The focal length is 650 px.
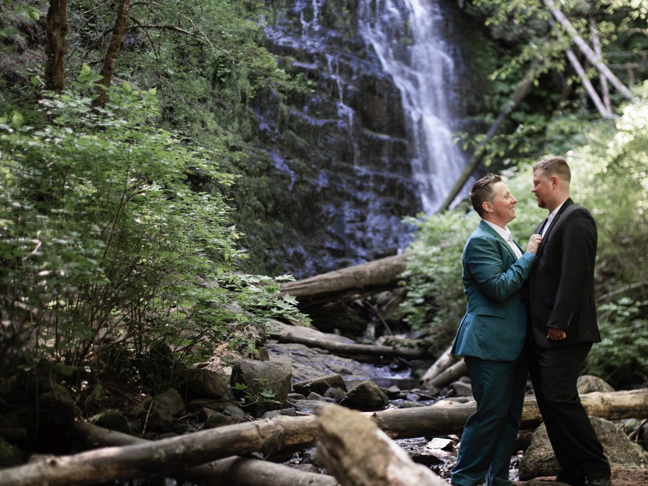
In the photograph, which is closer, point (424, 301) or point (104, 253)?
point (104, 253)

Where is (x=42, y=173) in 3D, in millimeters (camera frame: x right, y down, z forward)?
(-1748, -432, 4214)

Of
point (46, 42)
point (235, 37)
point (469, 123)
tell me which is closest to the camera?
point (46, 42)

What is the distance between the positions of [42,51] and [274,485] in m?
4.87

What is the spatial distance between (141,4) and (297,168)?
614cm

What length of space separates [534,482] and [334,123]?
11.6 metres

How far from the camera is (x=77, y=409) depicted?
420 cm

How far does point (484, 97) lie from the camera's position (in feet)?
70.8

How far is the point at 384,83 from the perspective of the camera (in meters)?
17.3

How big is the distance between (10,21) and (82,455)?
4681mm

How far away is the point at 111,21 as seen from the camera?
7.21 m

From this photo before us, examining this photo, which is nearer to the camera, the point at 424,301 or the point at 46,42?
the point at 46,42

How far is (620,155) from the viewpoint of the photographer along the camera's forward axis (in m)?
10.5

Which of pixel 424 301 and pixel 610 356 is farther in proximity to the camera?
pixel 424 301

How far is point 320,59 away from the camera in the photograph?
49.5 feet

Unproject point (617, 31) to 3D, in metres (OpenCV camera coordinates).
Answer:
(9.68, -6.97, 20.92)

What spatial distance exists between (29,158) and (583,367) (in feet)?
24.8

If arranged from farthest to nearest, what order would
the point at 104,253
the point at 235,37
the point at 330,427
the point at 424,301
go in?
the point at 424,301 > the point at 235,37 > the point at 104,253 > the point at 330,427

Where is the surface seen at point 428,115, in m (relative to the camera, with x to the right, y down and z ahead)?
(3.04, -3.71, 18.77)

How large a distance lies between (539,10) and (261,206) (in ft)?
23.8

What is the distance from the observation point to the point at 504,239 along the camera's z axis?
4.50 meters

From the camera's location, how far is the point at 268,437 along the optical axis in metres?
3.85

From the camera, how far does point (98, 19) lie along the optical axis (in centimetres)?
717
